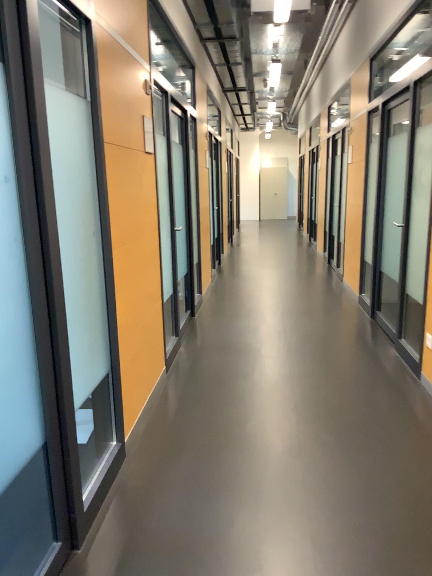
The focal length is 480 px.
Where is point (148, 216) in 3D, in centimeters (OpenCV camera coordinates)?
(-41, -43, 289)

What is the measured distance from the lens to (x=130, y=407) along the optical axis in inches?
101

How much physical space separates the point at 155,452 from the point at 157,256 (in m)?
1.28

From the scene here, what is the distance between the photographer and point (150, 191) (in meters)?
2.92

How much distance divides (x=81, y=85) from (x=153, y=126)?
1181mm

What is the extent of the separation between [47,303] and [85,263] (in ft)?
1.46

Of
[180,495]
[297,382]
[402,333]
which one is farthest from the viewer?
[402,333]

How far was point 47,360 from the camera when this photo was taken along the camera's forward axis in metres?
1.65

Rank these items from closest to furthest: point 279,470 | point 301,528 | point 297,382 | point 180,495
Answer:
point 301,528
point 180,495
point 279,470
point 297,382

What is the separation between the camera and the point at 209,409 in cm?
299

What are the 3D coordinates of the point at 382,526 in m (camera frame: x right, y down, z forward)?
(0.67, 0.98, 1.94)

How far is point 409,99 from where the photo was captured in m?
3.48

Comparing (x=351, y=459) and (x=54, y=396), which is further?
(x=351, y=459)

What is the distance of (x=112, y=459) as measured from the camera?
2312mm

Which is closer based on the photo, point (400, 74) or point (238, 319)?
point (400, 74)

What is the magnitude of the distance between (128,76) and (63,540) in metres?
2.16

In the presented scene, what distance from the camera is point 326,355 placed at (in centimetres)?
384

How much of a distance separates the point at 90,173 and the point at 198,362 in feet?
6.79

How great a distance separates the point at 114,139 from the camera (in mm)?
2328

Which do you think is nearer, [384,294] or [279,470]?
[279,470]

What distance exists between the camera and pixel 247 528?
1949mm

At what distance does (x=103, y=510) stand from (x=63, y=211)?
1.27m

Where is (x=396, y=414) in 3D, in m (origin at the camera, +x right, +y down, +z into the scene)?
(1.08, 0.77, 2.87)
